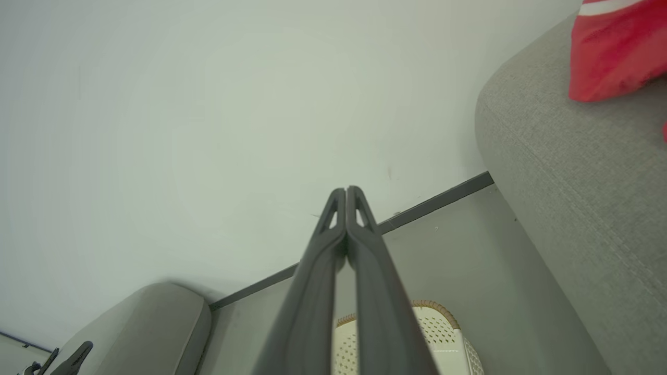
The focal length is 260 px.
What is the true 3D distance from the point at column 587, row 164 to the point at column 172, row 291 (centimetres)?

125.8 cm.

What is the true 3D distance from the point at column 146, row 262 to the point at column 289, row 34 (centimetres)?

107.7 cm.

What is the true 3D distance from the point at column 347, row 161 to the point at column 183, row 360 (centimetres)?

91.8 cm.

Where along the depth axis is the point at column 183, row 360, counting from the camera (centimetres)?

88.8 cm.

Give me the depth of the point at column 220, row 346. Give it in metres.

1.000 m.

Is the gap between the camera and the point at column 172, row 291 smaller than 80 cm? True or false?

False.

